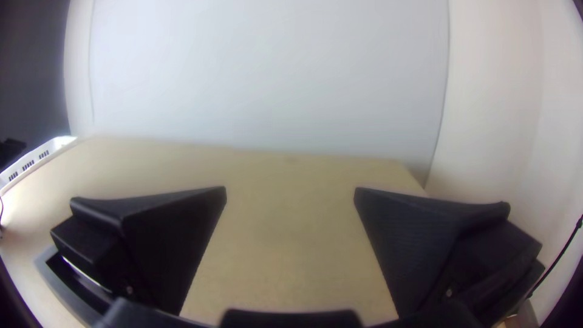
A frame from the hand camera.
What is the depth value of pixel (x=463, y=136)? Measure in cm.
I'd say 57 cm.
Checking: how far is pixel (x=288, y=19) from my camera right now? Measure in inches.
Around 24 in.
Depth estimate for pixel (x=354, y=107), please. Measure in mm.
Roughly 704 mm.
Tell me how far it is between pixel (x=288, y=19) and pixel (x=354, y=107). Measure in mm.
Close to 381 mm.
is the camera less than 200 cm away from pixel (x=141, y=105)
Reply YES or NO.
YES.
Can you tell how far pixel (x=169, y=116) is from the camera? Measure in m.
0.76 m.
